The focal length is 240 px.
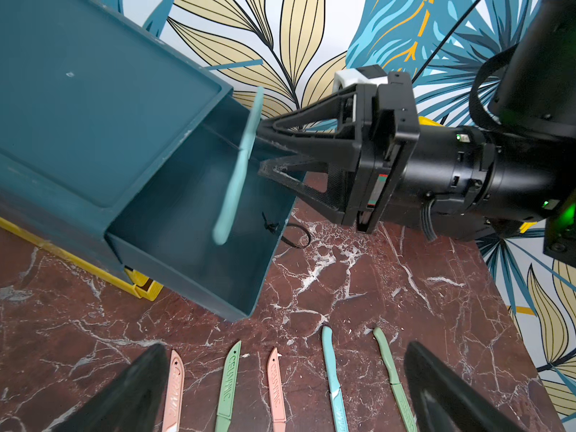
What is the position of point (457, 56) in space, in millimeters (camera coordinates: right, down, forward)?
(353, -311, 507)

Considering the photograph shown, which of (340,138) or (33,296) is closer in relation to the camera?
(340,138)

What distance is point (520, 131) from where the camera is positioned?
14.5cm

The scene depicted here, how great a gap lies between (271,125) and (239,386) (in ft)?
1.09

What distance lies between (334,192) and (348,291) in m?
0.32

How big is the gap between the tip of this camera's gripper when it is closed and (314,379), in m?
0.34

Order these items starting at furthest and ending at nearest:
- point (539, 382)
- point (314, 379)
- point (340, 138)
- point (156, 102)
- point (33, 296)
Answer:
point (539, 382), point (314, 379), point (33, 296), point (156, 102), point (340, 138)

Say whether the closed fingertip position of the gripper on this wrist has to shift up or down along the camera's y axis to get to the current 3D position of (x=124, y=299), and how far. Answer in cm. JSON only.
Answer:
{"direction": "down", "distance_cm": 5.7}

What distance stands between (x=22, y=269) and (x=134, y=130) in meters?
0.27

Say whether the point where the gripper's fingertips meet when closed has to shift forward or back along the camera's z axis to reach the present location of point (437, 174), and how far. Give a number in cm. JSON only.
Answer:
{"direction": "forward", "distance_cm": 6.1}

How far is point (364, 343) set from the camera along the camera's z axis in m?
0.44

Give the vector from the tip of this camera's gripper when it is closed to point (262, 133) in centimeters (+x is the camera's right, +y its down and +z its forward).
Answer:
(-1.7, -10.7, 8.0)

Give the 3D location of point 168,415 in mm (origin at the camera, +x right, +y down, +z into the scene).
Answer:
(-145, 227, 292)

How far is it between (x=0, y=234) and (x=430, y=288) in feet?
2.46

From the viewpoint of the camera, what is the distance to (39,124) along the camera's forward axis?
6.56 inches

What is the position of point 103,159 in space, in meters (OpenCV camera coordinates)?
(-0.134, -0.038, 0.174)

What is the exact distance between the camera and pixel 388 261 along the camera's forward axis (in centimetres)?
54.3

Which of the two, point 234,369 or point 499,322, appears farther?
point 499,322

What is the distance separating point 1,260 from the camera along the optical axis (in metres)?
0.29

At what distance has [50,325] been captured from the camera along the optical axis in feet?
0.95

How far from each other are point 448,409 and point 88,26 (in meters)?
0.35

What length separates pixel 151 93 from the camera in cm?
21.5

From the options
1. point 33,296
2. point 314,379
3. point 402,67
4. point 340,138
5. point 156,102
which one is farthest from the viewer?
point 402,67

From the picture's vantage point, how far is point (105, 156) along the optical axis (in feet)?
0.57

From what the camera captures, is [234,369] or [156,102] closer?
[156,102]

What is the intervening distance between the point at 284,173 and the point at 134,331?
0.29m

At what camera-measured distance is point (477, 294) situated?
0.61 meters
